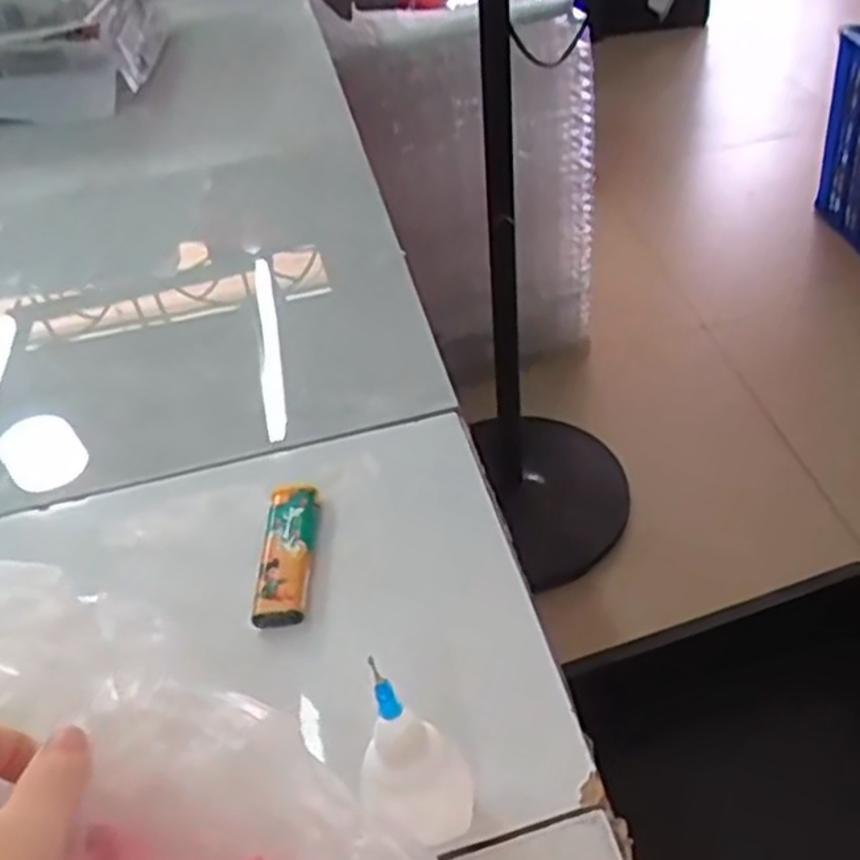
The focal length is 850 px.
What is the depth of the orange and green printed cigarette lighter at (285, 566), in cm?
39.9
